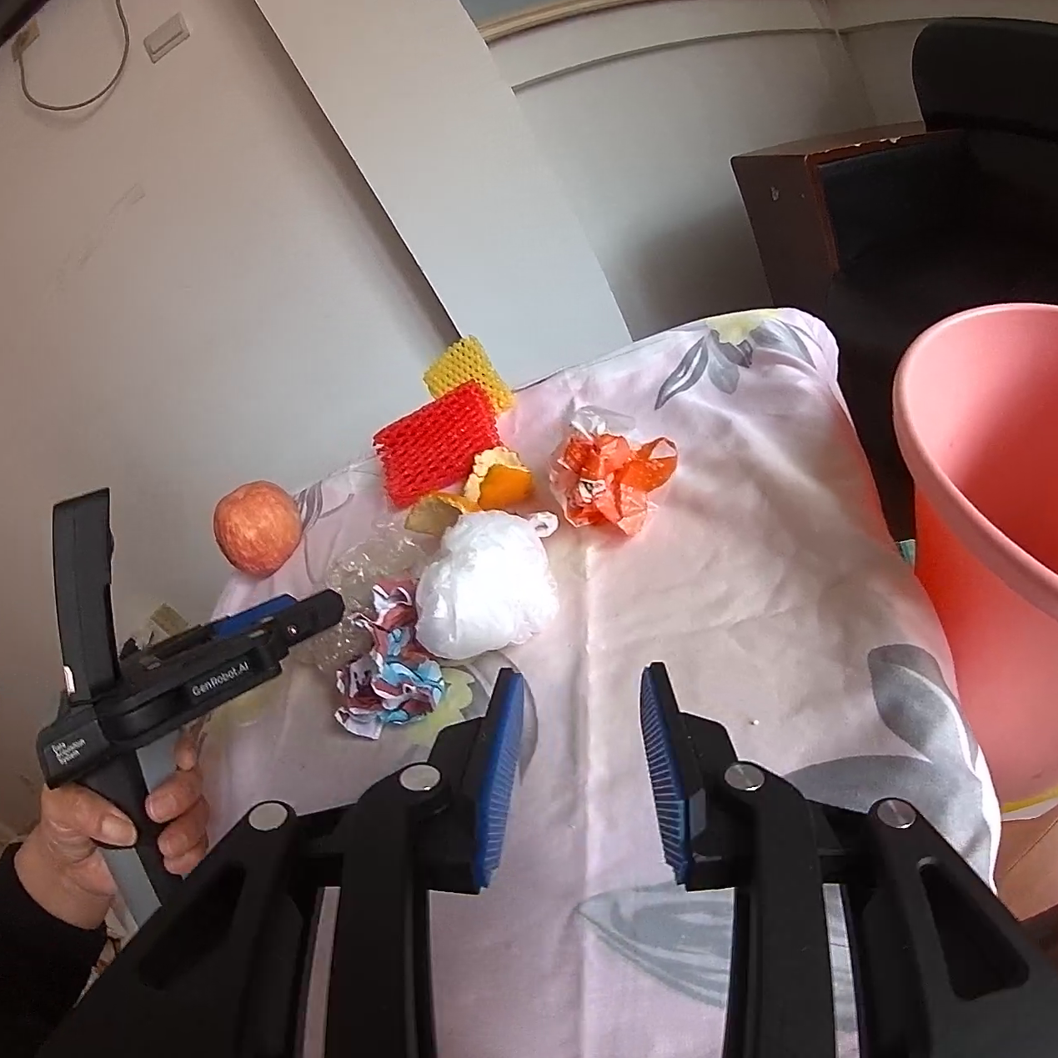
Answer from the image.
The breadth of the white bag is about 0.057m.
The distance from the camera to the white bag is 0.194m.
